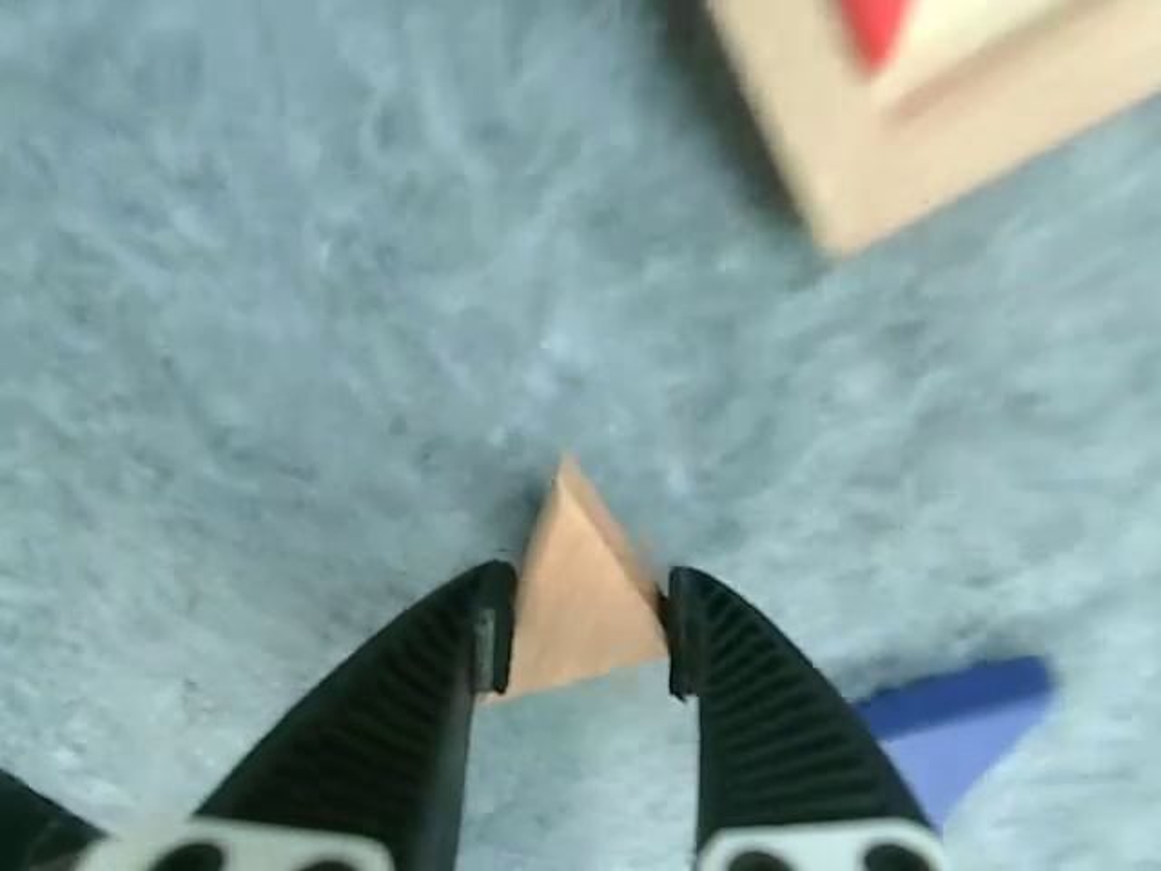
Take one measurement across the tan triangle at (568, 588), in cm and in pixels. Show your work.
Physical size ~ 2.0 cm
Endpoints: (519, 575), (657, 612)
Size in pixels = sqrt((657 - 519)**2 + (612 - 575)**2) = 143 px
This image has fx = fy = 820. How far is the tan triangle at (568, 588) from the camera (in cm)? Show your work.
Depth = focal length * physical size / size in pixels = 820 * 2.0 / 143 = 11.5 cm
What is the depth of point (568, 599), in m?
0.112
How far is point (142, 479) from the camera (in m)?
0.119
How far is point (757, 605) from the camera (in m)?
0.126
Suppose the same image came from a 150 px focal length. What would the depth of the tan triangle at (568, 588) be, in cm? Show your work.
Depth = focal length * physical size / size in pixels = 150 * 2.0 / 143 = 2.1 cm
